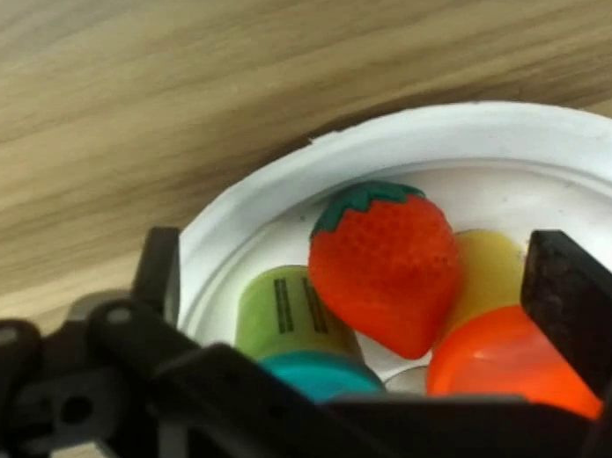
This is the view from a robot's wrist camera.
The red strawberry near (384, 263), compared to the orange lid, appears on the left side in the image.
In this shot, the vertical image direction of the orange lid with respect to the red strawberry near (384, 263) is down.
